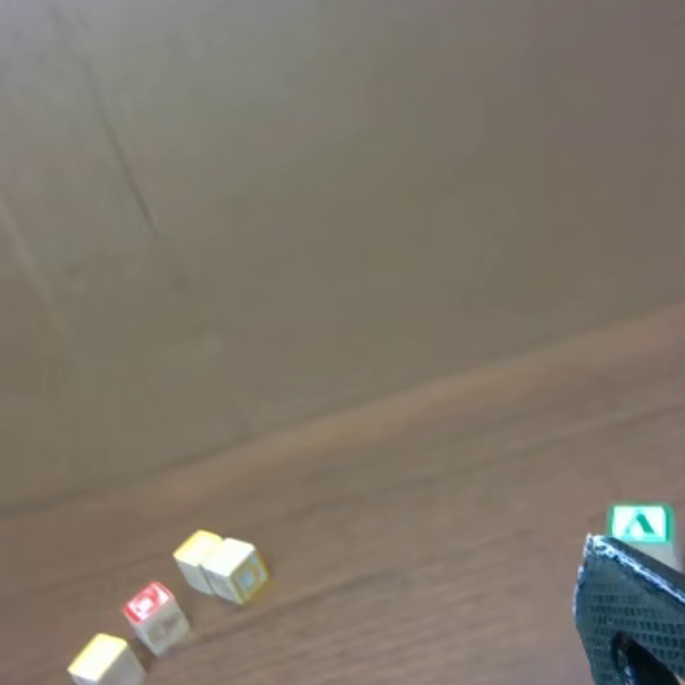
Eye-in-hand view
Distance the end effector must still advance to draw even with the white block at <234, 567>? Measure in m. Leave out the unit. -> 0.254
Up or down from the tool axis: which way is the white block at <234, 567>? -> down
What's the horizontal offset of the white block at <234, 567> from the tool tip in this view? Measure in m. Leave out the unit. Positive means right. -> -0.029
